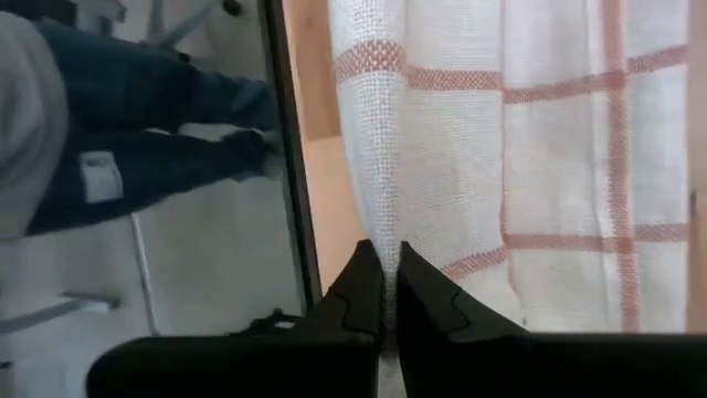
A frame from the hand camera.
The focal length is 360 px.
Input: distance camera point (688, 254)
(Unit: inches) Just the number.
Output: 5.5
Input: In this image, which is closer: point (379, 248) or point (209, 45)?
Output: point (379, 248)
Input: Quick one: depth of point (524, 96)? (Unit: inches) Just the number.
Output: 6.3
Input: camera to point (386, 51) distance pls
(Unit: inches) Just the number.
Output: 3.7
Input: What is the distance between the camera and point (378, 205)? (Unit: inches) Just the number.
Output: 3.7
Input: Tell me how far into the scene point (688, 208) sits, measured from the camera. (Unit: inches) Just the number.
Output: 5.4
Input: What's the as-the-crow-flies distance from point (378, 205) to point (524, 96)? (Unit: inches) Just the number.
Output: 4.3
